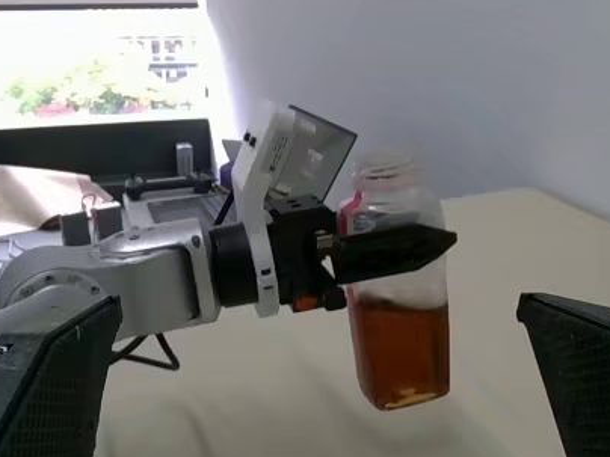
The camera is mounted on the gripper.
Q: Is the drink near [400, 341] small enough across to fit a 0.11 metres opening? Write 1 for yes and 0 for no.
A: 1
